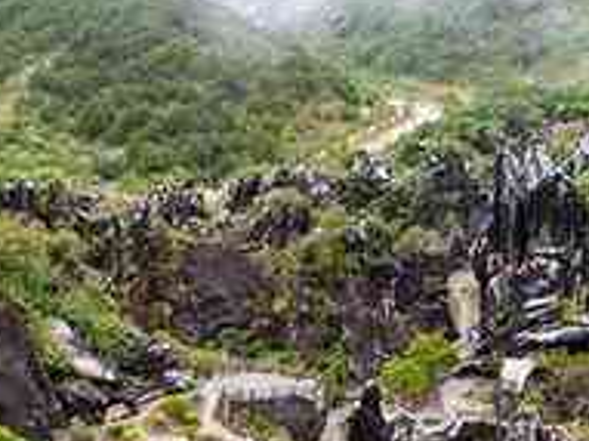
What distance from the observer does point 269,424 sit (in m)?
47.8

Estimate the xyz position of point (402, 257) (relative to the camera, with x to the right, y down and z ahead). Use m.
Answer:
(5.00, 1.73, 71.25)

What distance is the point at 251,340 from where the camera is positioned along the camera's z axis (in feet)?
221

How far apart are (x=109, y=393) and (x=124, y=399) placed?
64 centimetres

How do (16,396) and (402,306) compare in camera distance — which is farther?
(402,306)

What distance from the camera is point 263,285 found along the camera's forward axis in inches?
2741

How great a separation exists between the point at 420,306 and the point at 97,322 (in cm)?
1788

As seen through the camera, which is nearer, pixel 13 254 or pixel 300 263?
pixel 13 254

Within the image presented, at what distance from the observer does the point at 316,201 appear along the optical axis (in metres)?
78.1

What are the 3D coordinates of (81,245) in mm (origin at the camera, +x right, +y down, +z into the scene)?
(-8737, 1001, 65918)

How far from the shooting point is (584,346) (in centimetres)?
5723

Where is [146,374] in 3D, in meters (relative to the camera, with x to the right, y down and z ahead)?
(-5.12, 5.42, 55.62)

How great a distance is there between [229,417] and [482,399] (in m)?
10.2

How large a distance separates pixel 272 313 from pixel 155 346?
39.1 ft

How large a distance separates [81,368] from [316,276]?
18.6 metres

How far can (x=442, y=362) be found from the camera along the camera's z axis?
5873cm

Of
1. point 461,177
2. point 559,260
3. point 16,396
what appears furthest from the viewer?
point 461,177

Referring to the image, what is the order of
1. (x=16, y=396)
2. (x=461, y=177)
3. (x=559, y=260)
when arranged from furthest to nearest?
(x=461, y=177) > (x=559, y=260) > (x=16, y=396)

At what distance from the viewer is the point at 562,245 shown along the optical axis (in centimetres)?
6676

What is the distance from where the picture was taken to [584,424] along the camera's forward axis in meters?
45.2

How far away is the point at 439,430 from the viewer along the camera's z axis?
142 ft

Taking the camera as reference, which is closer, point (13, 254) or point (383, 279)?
point (13, 254)

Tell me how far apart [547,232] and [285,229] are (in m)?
13.3
